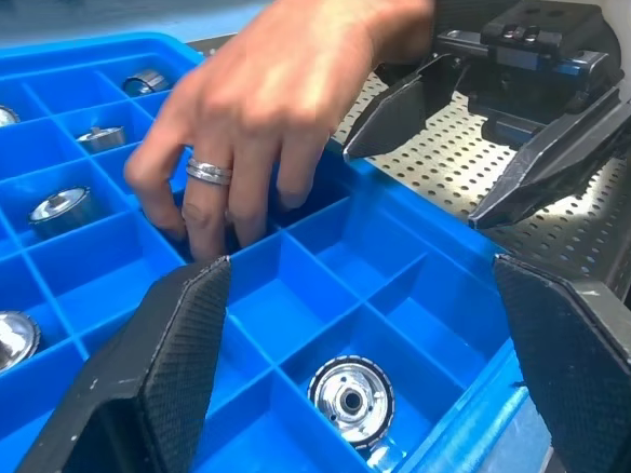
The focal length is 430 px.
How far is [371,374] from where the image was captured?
18.0cm

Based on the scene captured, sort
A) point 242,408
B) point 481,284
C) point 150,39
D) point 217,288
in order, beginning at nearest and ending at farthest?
point 217,288 → point 242,408 → point 481,284 → point 150,39

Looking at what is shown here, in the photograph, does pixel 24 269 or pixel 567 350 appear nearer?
pixel 567 350

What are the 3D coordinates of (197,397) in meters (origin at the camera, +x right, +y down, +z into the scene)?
(-0.022, 0.030, 0.078)

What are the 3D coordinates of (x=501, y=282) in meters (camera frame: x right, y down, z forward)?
(0.043, 0.011, 0.099)

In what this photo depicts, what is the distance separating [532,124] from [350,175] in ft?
0.317

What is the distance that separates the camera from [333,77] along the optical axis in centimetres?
18.6

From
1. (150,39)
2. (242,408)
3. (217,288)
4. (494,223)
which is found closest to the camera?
(217,288)

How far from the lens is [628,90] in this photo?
17.1 cm

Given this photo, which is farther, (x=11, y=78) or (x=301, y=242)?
(x=11, y=78)

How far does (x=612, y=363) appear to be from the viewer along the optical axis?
0.206ft

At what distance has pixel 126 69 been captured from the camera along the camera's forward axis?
0.333 meters

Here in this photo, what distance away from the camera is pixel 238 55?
196mm

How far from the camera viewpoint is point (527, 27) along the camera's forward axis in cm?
16.9

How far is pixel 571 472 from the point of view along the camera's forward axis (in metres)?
0.072

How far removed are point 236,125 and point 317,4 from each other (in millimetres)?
72

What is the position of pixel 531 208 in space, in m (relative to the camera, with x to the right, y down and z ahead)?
(0.077, -0.010, 0.151)

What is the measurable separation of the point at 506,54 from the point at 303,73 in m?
0.087

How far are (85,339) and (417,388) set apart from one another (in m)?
0.140

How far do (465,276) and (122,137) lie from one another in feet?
0.757

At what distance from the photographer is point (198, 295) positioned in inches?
3.19

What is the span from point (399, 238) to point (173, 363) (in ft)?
0.595

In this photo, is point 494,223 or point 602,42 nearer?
point 494,223
